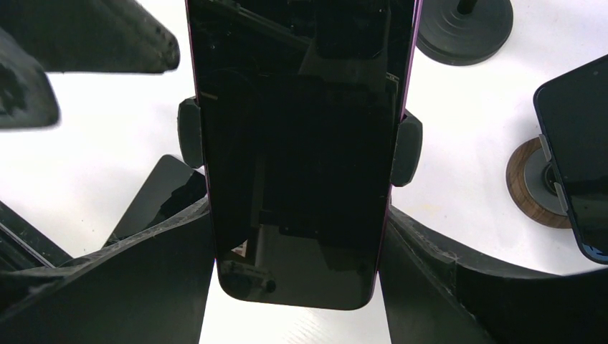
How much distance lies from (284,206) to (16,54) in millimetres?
83

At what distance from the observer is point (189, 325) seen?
0.11 meters

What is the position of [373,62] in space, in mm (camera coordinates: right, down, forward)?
(22, -33, 93)

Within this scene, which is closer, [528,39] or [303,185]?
[303,185]

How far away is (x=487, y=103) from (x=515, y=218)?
0.12 meters

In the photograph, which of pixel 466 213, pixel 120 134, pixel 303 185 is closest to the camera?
pixel 303 185

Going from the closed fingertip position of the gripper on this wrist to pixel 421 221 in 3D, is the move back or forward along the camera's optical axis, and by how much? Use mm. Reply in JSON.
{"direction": "forward", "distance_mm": 162}

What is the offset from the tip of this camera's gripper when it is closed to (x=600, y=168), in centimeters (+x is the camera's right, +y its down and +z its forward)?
(22.5, -2.0, 7.8)

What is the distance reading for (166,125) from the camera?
1.178 feet

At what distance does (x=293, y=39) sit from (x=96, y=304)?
0.267ft

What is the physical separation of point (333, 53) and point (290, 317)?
27.6 cm

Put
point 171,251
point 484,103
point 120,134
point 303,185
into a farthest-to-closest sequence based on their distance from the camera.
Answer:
point 120,134 → point 484,103 → point 303,185 → point 171,251

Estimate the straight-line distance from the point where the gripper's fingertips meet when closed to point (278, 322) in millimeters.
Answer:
201

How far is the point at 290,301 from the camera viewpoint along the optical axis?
137mm

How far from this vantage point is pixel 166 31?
10.9 centimetres

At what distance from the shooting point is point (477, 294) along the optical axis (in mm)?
62

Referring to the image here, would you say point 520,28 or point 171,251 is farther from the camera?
point 520,28

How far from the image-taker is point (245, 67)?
0.10 metres

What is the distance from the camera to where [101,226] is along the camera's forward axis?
339 mm

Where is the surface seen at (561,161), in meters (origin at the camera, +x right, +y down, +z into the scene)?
(0.212, -0.007, 0.250)

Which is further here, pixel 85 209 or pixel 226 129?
pixel 85 209

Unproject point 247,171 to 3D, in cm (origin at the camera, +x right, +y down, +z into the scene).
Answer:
(-2.0, 0.0, 11.1)

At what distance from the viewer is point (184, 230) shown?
10.3cm

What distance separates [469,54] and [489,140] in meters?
0.10

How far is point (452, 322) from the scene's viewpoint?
7.1cm

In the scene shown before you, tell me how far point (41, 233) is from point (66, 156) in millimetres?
90

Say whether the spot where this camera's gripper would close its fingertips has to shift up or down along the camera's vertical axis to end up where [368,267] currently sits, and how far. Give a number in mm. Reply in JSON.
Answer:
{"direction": "down", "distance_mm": 21}
